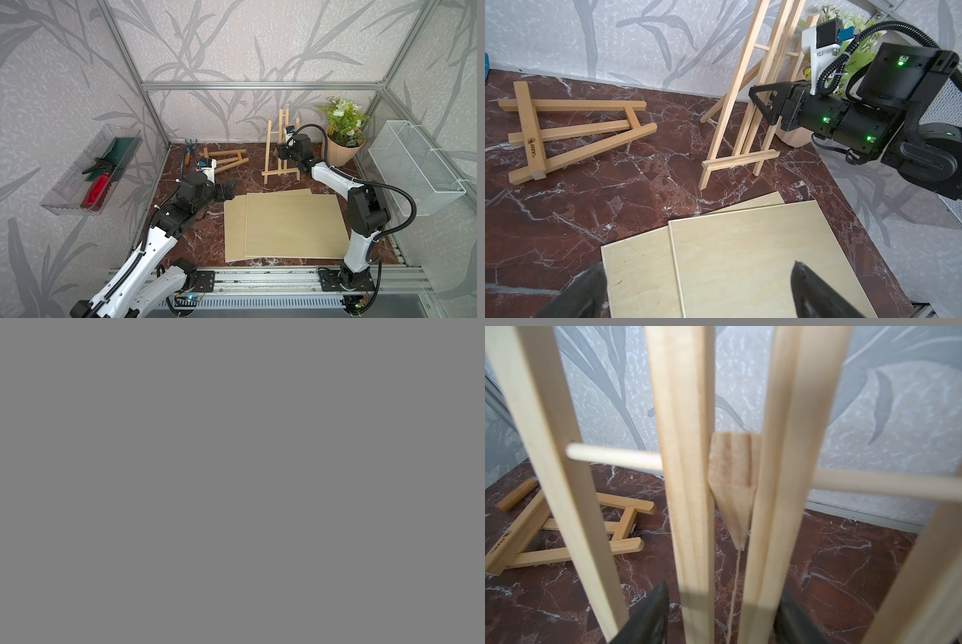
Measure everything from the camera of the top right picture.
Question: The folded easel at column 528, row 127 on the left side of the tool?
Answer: yes

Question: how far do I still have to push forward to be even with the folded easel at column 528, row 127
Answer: approx. 258 millimetres

